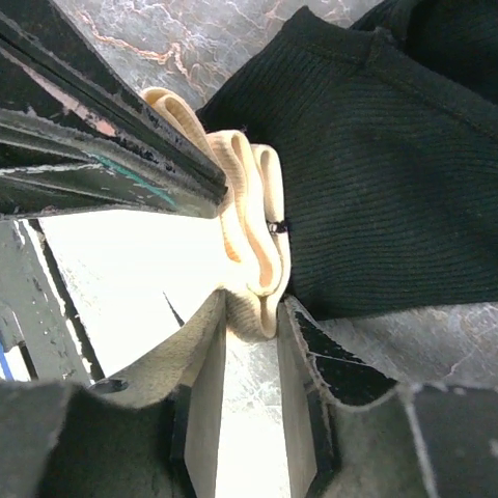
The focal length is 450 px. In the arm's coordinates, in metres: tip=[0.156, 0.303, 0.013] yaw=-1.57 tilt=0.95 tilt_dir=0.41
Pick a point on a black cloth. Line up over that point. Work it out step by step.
Black cloth: pixel (477, 125)
Where the gripper would land: (252, 300)
Offset right in the image ≈ 0.067 m
Offset up in the image ≈ 0.049 m
Image right, in the arm's axes = (cos(yaw), sin(yaw)) = (cos(-1.57), sin(-1.57)) = (0.001, -1.000)
Image up, in the arm's axes = (-sin(yaw), cos(yaw)) = (1.000, 0.001)
Move = offset right * image right + offset up * image up = 0.067 * (0.001, -1.000) + 0.049 * (1.000, 0.001) = (0.049, -0.067) m
Target = tip + move = (0.156, 0.303) + (0.049, -0.067) = (0.205, 0.236) m
Length of the move = sqrt(0.049^2 + (-0.067)^2) = 0.083 m
Lined up before the move (within 0.02 m)? 0.083 >= 0.02, so no
